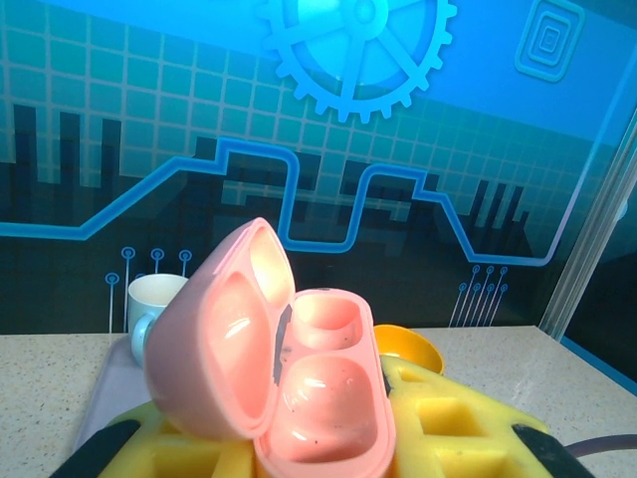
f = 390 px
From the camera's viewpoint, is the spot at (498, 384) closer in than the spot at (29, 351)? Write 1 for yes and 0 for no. 0
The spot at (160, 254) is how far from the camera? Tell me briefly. Roughly 53.7 centimetres.
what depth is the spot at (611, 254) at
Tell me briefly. 78.4 centimetres from the camera.
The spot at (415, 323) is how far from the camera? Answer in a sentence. It's 74.9 centimetres away.
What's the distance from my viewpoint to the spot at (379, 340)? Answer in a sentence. It's roughly 55.1 centimetres from the lens.
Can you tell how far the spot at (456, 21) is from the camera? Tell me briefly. 56.2 centimetres, roughly.
